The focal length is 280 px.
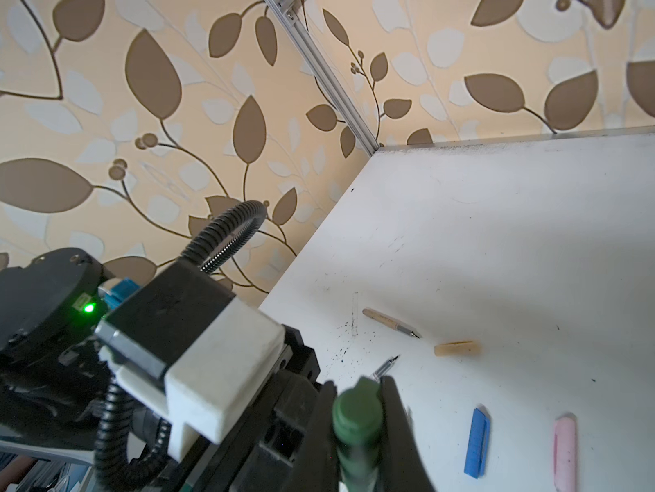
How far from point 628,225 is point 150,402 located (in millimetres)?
464

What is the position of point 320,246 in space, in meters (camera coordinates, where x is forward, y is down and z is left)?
(0.723, -0.001, 0.013)

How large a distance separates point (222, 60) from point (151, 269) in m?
0.49

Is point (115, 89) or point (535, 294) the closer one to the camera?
point (535, 294)

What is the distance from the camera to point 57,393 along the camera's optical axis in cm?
15.0

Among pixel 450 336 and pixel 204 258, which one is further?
pixel 450 336

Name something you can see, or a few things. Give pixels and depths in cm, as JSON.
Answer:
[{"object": "tan pen", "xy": [391, 322], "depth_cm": 43.2}, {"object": "green cap", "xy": [357, 409], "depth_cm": 7.1}]

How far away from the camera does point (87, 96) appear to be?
0.57 m

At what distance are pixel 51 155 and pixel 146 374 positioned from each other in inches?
27.28

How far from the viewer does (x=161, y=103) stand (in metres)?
0.63

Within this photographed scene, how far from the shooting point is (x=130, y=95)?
0.60m

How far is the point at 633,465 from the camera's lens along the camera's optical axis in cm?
20.2

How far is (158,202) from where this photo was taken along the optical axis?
2.191ft

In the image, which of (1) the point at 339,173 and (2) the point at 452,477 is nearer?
(2) the point at 452,477

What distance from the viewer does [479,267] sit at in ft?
1.28

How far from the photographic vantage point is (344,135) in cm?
85.2

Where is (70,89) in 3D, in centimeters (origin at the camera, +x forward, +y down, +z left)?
(56.3, -27.5, 47.7)

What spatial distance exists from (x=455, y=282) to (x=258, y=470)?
1.179 feet
